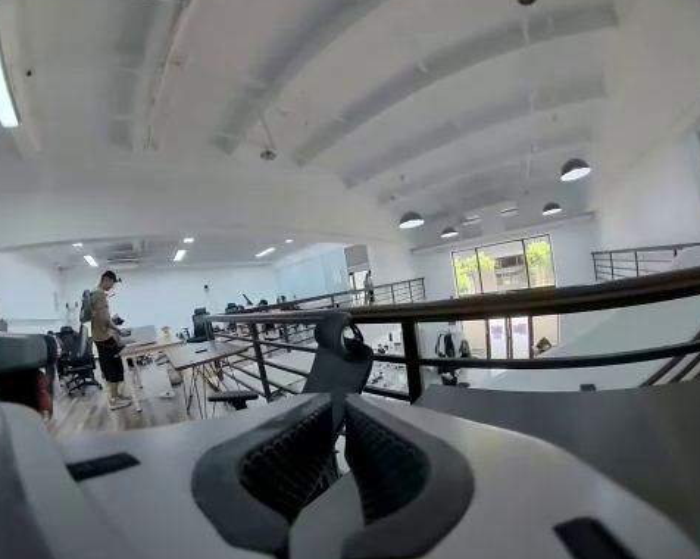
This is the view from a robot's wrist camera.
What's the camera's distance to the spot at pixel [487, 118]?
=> Roughly 318.8 cm
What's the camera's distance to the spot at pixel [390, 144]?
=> Roughly 418.8 cm
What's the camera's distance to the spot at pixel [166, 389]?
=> Roughly 258.3 cm
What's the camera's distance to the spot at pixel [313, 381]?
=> Roughly 96.9 cm
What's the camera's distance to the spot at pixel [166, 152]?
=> Roughly 251.0 cm
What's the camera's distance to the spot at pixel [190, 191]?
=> Roughly 279.9 cm
